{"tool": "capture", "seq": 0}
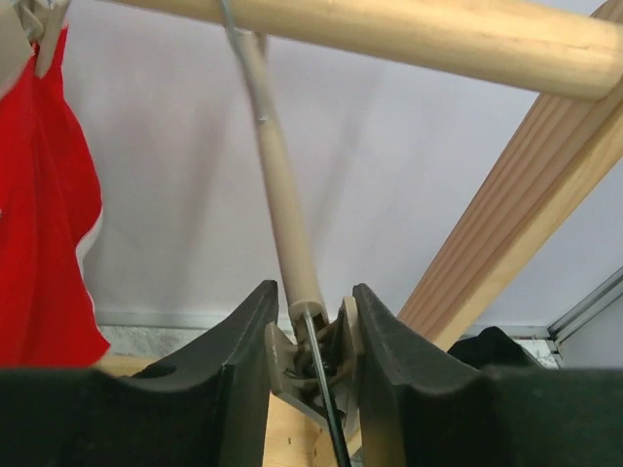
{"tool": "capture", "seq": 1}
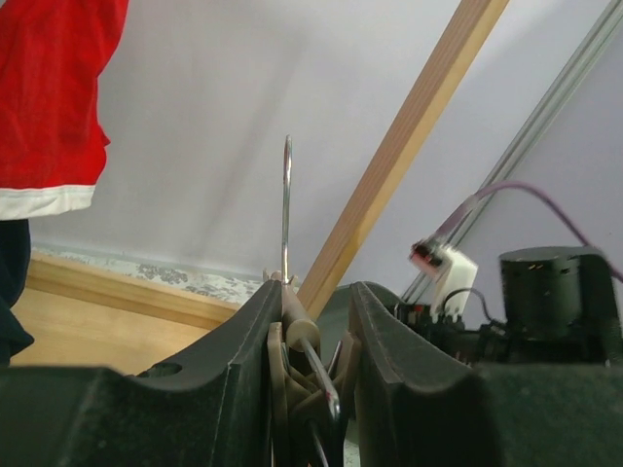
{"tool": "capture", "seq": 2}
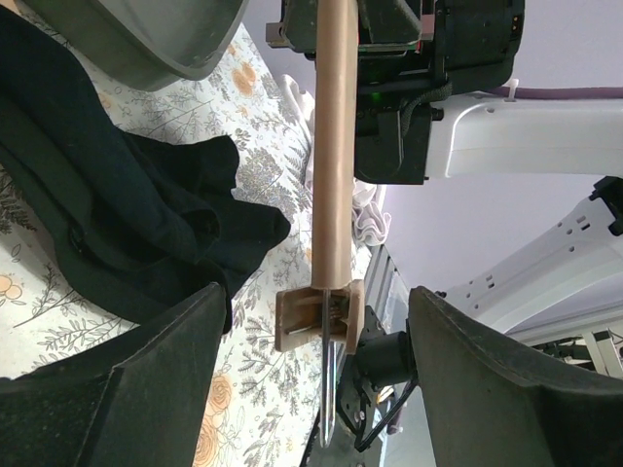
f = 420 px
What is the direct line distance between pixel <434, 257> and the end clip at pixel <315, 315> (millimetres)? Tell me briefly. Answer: About 707 millimeters apart.
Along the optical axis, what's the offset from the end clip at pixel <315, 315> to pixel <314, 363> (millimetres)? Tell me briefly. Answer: 325 millimeters, approximately.
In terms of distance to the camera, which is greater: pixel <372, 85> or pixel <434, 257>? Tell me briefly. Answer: Pixel <434, 257>, I'd say.
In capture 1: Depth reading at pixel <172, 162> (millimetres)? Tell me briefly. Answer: 645 millimeters.
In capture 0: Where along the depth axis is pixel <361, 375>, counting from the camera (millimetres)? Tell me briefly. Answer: The depth is 95 millimeters.
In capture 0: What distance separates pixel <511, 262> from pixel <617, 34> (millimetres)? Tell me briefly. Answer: About 108 millimeters apart.
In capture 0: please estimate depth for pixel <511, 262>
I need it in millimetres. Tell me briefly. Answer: Roughly 208 millimeters.
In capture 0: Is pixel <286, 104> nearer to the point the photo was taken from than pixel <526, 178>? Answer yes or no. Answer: no
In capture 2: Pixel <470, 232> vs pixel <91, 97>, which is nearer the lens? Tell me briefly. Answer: Going with pixel <91, 97>.
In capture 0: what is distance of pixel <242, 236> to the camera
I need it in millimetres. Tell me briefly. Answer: That's 563 millimeters.
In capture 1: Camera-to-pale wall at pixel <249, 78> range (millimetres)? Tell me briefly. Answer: I'd estimate 615 millimeters.
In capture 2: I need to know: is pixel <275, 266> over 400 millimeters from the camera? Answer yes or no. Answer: yes
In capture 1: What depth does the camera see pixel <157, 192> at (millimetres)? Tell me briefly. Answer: Somewhere near 661 millimeters.
